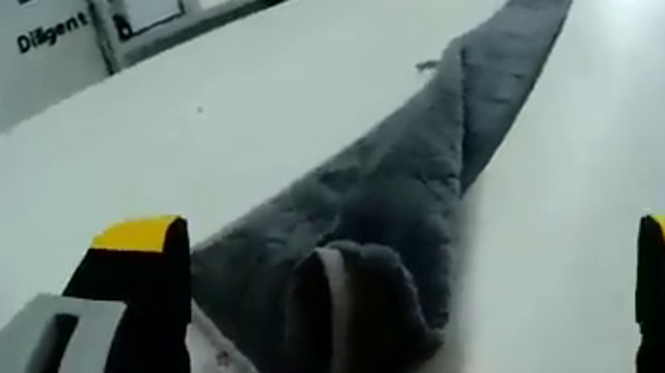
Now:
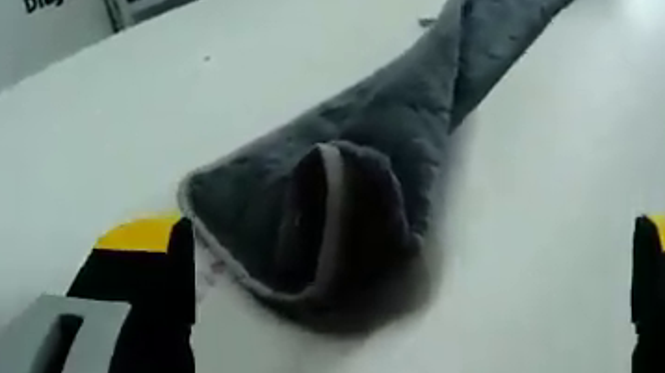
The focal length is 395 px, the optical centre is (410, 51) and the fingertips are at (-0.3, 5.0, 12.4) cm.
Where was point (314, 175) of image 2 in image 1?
[317, 281]
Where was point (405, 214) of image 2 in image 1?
[422, 310]
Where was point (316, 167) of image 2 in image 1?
[318, 273]
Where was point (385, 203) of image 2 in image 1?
[398, 303]
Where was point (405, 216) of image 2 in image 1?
[422, 312]
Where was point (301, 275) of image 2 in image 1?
out of view
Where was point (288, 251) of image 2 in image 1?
[297, 353]
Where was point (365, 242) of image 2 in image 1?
[377, 348]
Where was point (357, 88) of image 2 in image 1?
[359, 146]
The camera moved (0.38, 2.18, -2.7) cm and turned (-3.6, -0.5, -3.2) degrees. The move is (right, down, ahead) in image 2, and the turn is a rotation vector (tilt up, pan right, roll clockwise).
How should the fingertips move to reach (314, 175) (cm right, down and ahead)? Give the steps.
Same point in image 1: (317, 281)
Lens distortion: too large to triangulate
Depth ~ 16.0 cm
Right of the camera ~ -4.1 cm
Down from the camera ~ 5.3 cm
Offset = (right, down, depth) - fingertips = (-4.1, 5.3, 16.0) - (-0.3, 5.0, 12.4) = (-3.8, 0.3, 3.6) cm
Is that point where the fingertips would close? no
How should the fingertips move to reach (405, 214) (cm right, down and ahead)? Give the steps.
Same point in image 1: (422, 310)
Lens distortion: too large to triangulate
Depth ~ 16.9 cm
Right of the camera ~ -0.2 cm
Down from the camera ~ 7.4 cm
Offset = (right, down, depth) - fingertips = (-0.2, 7.4, 16.9) - (-0.3, 5.0, 12.4) = (0.1, 2.4, 4.5) cm
Is that point where the fingertips would close? no
